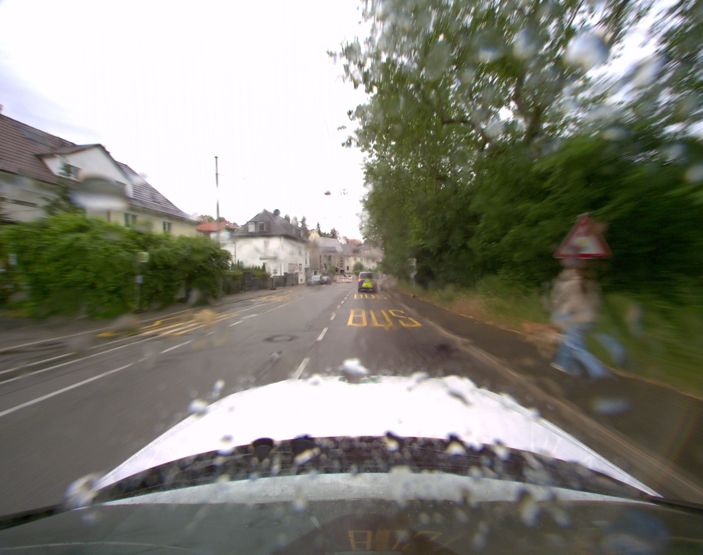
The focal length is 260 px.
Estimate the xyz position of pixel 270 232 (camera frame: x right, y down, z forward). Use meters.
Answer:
(-12.67, -6.37, 38.61)

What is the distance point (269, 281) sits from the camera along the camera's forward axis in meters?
29.1

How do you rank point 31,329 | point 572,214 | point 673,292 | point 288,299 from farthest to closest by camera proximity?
point 288,299
point 31,329
point 572,214
point 673,292

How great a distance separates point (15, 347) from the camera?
596 cm

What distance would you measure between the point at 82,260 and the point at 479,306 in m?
13.7

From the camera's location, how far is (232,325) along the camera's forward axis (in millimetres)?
8532

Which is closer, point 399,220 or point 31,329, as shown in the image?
point 31,329

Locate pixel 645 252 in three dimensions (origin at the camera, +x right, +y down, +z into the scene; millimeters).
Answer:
(6779, -548, 6164)

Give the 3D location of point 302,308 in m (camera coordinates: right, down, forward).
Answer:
(-2.59, 1.53, 12.63)

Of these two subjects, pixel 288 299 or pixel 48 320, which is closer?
pixel 48 320

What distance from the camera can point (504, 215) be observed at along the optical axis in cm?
793

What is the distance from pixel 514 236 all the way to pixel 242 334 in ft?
26.1

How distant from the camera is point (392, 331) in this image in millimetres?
7349

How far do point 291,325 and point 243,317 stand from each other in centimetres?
284

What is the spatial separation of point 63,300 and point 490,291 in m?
15.5

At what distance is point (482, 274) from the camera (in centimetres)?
1308

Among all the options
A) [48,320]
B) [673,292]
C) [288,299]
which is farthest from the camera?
[288,299]

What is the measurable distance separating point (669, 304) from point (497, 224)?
3.97 meters

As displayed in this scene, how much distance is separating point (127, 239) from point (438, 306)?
528 inches

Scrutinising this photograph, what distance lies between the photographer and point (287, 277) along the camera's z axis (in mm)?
35268

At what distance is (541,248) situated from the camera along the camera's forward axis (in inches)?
273

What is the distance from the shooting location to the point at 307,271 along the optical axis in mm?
49556

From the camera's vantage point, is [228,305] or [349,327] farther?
[228,305]
